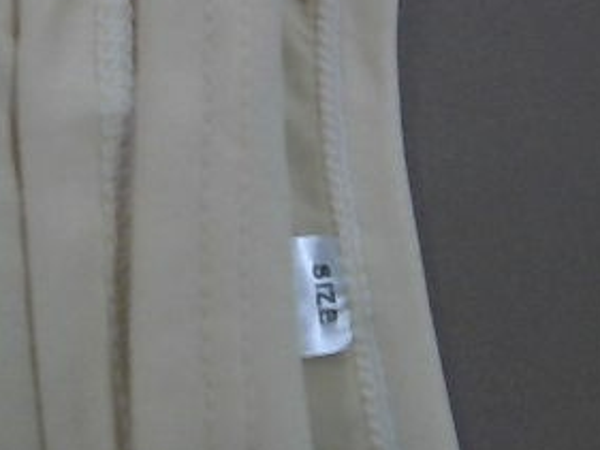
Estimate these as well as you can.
depth at the spot at x=404, y=7 (centimetres) = 19.6
the spot at x=289, y=165 z distance from camera (centimetres) = 17.4
the spot at x=227, y=389 distance from lens (centimetres) = 15.6
the spot at x=404, y=7 → the spot at x=289, y=165 length (centimetres) = 4.6
